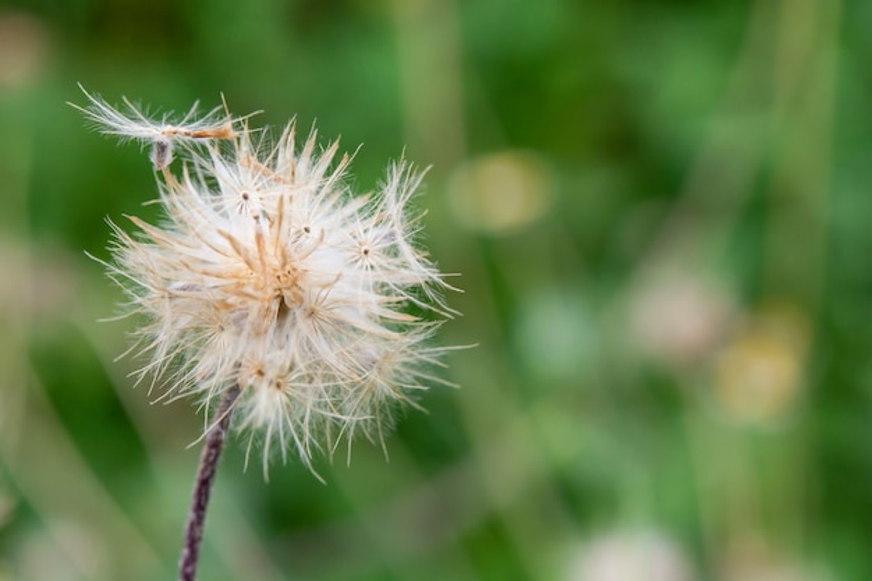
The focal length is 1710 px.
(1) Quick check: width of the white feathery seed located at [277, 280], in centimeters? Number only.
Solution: 2.2
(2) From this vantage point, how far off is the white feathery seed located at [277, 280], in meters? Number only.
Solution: 0.114
